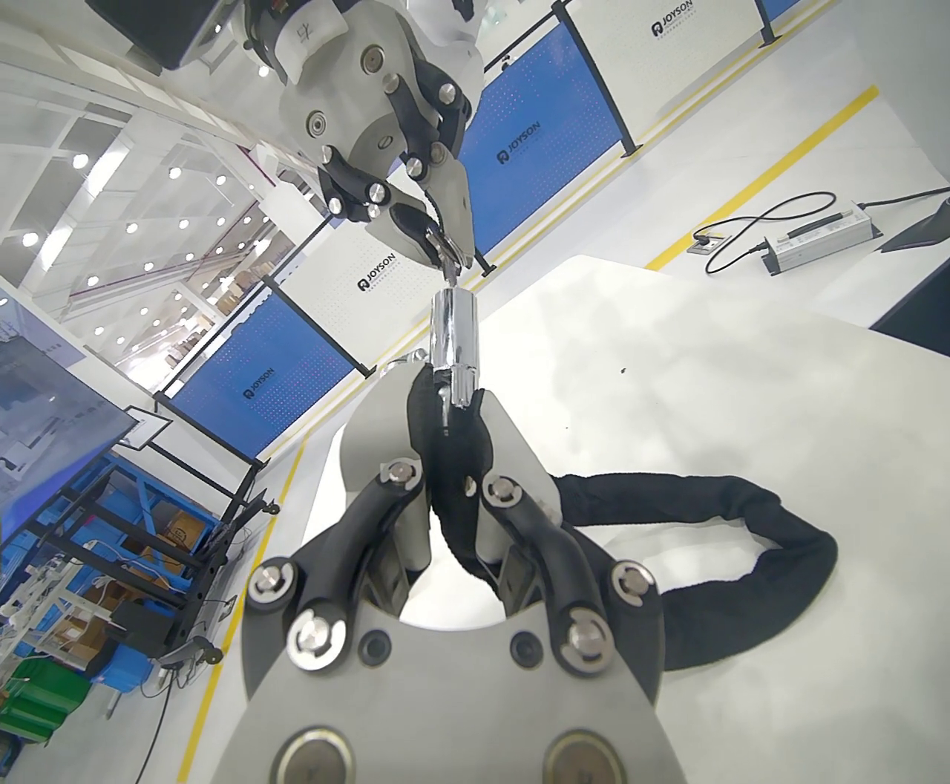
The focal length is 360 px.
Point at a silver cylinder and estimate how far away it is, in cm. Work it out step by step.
Position in the image: (453, 330)
Endpoints: (430, 347), (478, 347)
Span in the image = 478 − 430 = 48 px
Physical span ≈ 1.7 cm
Depth = focal length × physical span ÷ span in the image = 360 × 1.7 ÷ 48 = 12.8 cm
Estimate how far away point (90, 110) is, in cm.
280.2
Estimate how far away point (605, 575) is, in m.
0.073
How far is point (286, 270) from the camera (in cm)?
296.8
